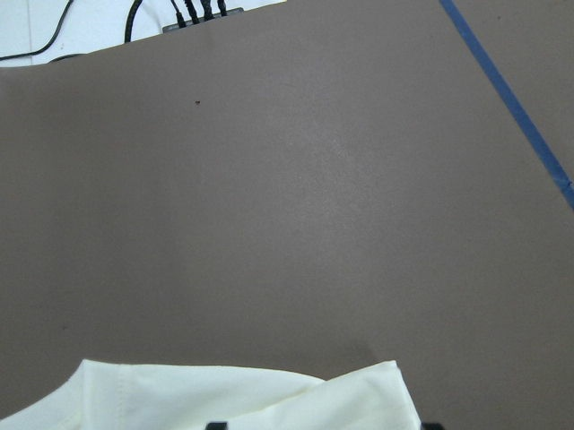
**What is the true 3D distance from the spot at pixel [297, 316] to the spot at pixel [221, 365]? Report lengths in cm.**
They're about 5.1 cm apart.

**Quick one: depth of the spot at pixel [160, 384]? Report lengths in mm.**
It's about 231 mm away.

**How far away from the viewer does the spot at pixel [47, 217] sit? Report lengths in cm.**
Roughly 27.7 cm from the viewpoint.

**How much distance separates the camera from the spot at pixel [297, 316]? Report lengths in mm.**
Depth: 243 mm.

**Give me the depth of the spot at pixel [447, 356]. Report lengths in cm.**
23.1 cm or so.

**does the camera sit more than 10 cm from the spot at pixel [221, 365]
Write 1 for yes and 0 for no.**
1

